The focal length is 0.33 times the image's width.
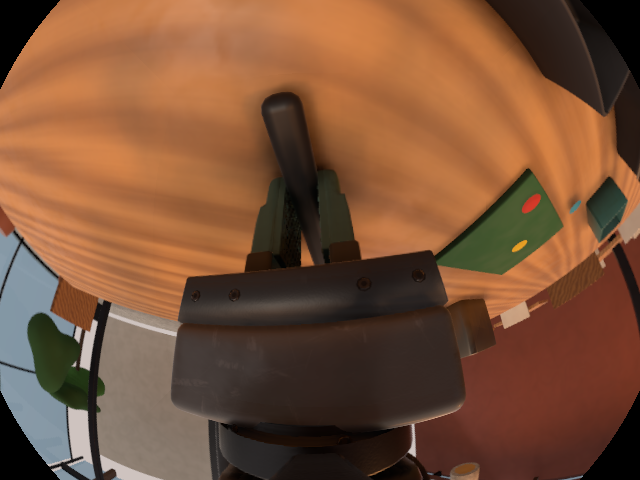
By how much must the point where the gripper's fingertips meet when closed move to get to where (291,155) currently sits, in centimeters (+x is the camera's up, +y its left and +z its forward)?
(1.1, 0.6, -4.0)

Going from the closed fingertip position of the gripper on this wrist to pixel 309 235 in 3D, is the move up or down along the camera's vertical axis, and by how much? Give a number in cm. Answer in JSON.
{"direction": "down", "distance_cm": 2.3}

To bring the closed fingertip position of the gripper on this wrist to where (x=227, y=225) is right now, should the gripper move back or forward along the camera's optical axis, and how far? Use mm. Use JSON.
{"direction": "forward", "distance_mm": 24}

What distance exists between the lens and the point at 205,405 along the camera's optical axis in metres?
0.044

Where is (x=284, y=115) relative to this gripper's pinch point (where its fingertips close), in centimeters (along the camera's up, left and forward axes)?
(2.3, 0.7, -5.5)

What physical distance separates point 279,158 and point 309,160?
0.55 inches

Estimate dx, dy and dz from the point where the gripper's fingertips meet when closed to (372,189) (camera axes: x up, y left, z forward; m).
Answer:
(0.006, -0.041, 0.003)

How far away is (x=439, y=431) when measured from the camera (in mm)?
3301

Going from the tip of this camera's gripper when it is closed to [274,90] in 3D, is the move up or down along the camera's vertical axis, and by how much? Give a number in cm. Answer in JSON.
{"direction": "up", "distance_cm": 4.2}

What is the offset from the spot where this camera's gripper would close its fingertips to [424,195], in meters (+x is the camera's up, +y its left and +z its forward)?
(0.005, -0.081, 0.007)

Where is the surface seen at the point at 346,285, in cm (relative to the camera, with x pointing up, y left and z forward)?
(-1.4, -0.8, 6.4)

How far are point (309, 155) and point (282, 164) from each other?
1.3cm

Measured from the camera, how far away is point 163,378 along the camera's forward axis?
4460 mm

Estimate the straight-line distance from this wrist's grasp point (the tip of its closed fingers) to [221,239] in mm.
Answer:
88

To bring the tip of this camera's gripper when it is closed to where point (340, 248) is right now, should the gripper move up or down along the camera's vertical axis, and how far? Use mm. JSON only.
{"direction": "down", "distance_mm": 29}

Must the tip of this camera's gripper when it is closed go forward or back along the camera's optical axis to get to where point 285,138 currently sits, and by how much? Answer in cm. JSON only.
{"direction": "back", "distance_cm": 4.7}

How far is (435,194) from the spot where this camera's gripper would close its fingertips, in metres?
0.090

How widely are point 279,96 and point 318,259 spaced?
4.61 inches

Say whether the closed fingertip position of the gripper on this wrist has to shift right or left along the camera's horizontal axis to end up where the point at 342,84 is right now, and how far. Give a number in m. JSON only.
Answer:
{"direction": "right", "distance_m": 0.017}

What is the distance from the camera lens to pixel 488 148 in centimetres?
10.0
